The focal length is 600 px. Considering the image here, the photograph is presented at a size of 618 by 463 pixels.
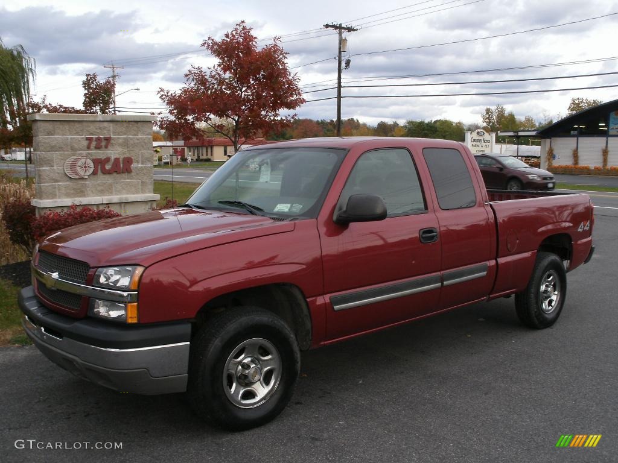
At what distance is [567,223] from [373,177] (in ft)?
8.85

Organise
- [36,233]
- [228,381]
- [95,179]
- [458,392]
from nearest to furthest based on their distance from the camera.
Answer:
[228,381]
[458,392]
[36,233]
[95,179]

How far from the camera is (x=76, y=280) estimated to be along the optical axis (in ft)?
11.8

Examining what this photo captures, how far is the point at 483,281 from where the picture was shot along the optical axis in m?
5.27

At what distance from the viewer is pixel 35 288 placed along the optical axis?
13.6ft

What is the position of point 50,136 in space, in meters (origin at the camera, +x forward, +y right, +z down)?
(8.29, -3.60, -1.32)

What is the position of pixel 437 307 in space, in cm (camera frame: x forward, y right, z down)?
(496, 107, 63)

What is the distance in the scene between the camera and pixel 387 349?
18.0 ft

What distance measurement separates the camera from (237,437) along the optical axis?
12.2 feet

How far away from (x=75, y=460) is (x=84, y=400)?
2.97 ft

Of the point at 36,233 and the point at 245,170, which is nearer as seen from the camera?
the point at 245,170

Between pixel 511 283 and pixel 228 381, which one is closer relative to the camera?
pixel 228 381

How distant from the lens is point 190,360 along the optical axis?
358 cm

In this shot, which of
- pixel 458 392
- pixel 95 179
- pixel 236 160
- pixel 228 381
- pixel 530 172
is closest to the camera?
pixel 228 381

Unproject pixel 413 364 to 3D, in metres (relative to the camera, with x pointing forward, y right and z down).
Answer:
(5.07, 0.89, 1.13)

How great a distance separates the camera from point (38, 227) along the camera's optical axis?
22.3 ft

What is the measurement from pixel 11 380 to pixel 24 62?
53.0ft

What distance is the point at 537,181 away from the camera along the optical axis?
22938 mm

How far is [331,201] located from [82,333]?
1.86 m

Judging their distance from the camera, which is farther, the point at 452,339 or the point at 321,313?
the point at 452,339

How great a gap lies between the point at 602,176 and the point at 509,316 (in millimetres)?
43328

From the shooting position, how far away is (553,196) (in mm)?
6289

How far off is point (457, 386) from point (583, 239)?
293 centimetres
